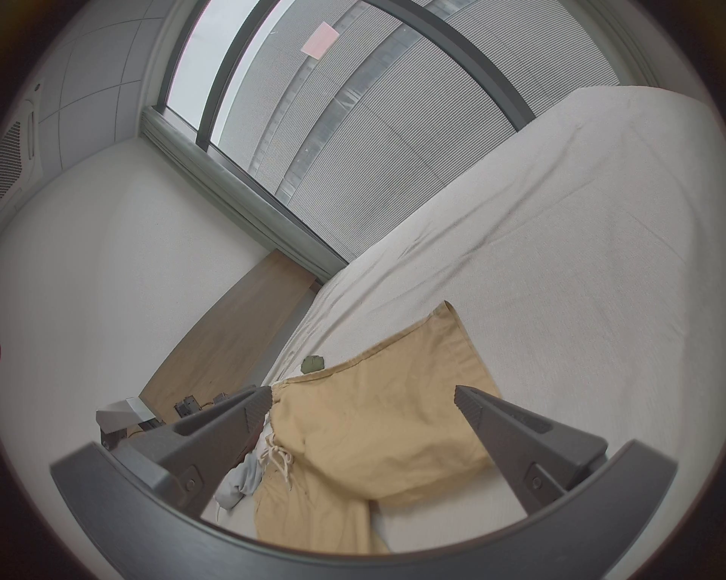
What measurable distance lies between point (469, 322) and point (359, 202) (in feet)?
3.572

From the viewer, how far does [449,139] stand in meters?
0.781

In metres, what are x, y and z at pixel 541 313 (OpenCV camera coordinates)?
(0.187, 0.024, 0.159)

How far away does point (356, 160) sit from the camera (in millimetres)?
991

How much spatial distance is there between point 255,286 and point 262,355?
1.461ft

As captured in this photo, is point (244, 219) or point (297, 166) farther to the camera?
point (244, 219)

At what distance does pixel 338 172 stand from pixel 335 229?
14.99 inches

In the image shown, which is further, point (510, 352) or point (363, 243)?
point (363, 243)

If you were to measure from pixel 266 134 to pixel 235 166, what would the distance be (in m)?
0.394

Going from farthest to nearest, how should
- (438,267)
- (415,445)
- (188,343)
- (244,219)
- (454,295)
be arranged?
1. (244,219)
2. (188,343)
3. (438,267)
4. (454,295)
5. (415,445)

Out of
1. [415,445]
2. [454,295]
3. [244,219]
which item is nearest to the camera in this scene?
[415,445]

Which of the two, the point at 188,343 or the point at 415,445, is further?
the point at 188,343

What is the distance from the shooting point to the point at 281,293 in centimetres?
125.4

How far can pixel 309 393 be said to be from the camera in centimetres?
41.3

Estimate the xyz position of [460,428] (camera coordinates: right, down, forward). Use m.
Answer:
(0.091, 0.128, 0.145)

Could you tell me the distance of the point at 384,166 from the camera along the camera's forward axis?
96.8 centimetres

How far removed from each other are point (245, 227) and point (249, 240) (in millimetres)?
105

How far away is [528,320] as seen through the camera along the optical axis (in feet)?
0.554

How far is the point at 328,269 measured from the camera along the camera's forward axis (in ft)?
4.543

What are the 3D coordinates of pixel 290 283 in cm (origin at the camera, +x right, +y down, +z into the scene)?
(-50.7, -4.9, 133.0)

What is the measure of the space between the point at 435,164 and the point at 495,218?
76.3 centimetres

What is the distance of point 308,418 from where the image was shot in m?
0.327

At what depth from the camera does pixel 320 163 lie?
41.50 inches
